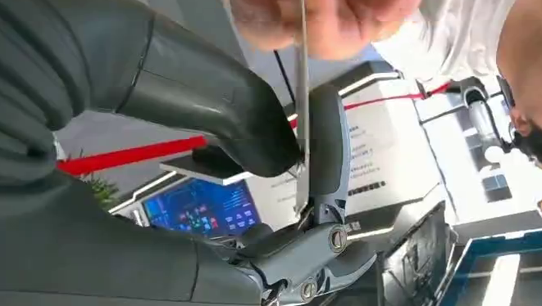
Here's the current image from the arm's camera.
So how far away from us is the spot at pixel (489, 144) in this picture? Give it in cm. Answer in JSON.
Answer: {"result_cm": 153.3}
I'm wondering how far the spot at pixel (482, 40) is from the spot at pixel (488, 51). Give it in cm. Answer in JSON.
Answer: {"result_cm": 2.2}
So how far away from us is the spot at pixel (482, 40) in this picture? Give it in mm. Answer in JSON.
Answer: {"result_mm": 611}
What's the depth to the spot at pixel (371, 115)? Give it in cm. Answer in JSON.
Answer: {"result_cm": 484.6}
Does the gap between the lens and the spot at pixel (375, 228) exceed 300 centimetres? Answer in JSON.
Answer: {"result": true}
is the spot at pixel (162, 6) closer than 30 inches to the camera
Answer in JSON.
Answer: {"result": false}
